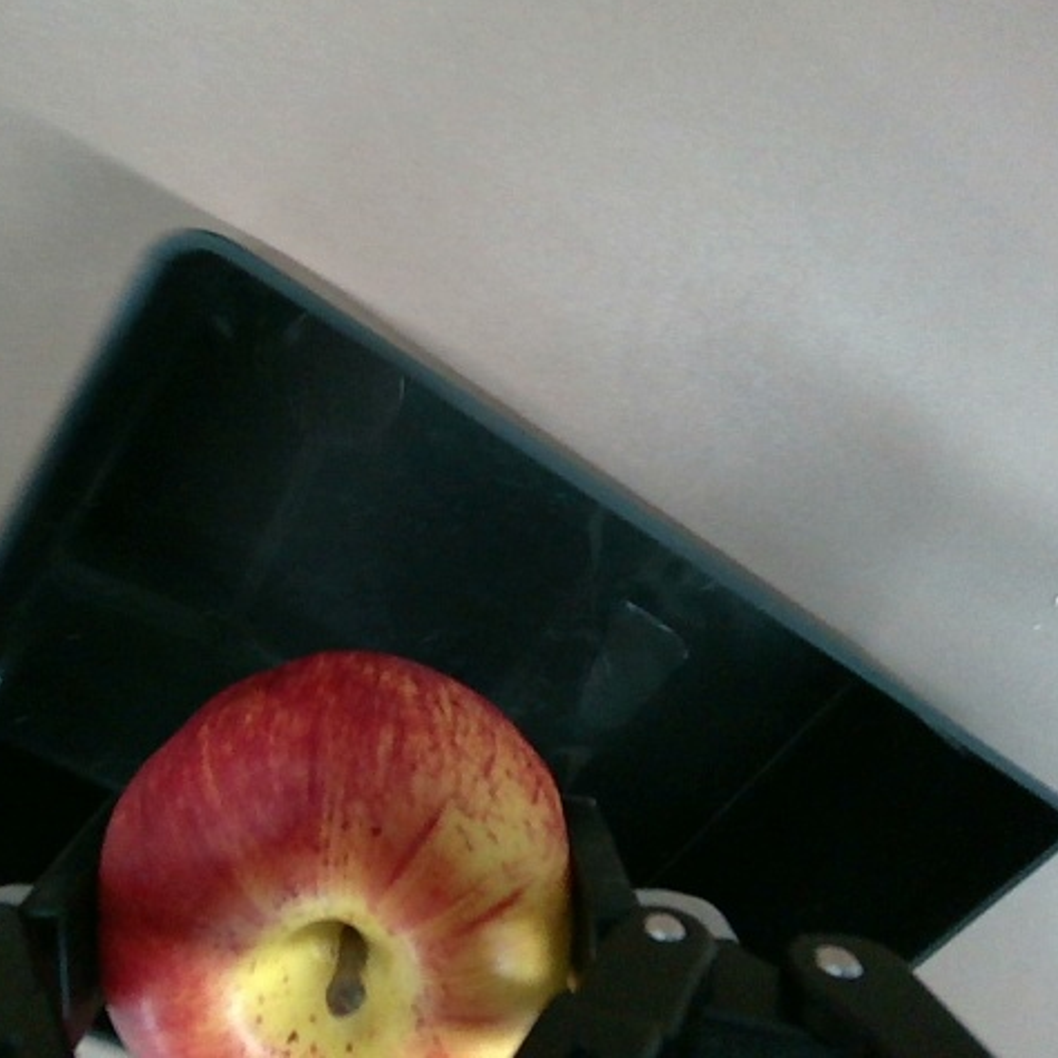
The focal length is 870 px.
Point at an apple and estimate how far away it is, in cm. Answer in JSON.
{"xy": [335, 862], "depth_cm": 11.7}
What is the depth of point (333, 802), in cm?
11.8
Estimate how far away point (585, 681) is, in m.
0.35
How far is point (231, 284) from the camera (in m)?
0.28
